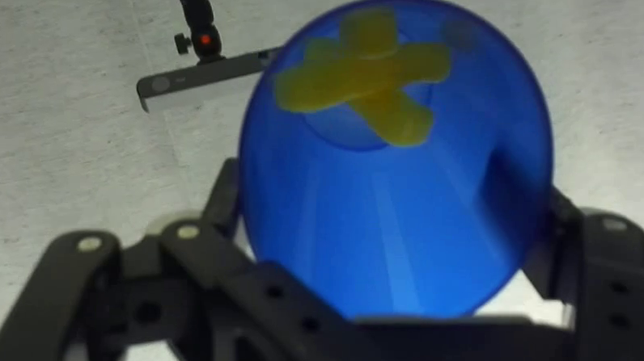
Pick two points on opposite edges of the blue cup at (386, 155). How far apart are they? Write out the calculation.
True span ~ 7.2 cm
Opposite edges: (238, 157), (552, 154)
Span in pixels = sqrt((552 - 238)**2 + (157 - 154)**2) = 314 px
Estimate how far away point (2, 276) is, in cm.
108.4
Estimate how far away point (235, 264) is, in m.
0.10
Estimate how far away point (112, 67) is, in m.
1.02
